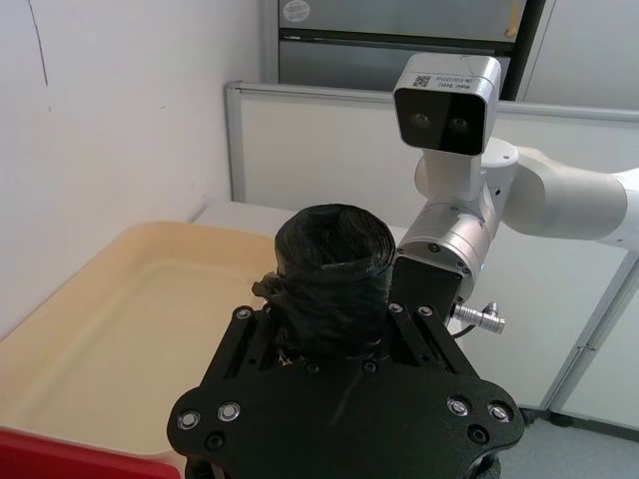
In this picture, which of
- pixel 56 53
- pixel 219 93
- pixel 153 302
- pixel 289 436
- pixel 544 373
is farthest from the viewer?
pixel 544 373

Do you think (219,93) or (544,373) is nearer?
(219,93)

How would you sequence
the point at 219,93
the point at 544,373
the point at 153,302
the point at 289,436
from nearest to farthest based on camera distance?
the point at 289,436 → the point at 153,302 → the point at 219,93 → the point at 544,373

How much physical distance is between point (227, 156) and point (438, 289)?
79.8cm

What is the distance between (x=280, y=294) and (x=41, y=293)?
46.3 centimetres

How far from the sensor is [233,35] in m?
0.862

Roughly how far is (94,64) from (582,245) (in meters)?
1.119

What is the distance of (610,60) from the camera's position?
1018mm

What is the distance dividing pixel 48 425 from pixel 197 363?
0.173 meters

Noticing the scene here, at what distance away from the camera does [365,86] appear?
1.225m

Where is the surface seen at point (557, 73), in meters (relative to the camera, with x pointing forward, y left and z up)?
(1.047, -0.644, 0.451)

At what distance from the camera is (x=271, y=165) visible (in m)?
0.943

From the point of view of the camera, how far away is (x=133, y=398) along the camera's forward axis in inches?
18.66

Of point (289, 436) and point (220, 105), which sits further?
point (220, 105)

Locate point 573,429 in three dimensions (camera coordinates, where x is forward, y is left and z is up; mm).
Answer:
(1414, -928, -687)

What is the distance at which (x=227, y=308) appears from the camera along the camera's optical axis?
63.2 centimetres

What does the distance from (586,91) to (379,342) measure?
1.230 metres

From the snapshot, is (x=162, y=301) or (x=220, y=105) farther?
(x=220, y=105)

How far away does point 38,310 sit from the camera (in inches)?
18.35

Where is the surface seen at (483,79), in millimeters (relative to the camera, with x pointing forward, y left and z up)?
(172, -73, 71)

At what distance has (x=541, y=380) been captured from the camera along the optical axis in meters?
1.238

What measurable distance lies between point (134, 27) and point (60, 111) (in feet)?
0.583

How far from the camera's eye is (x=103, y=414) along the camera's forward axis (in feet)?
1.475
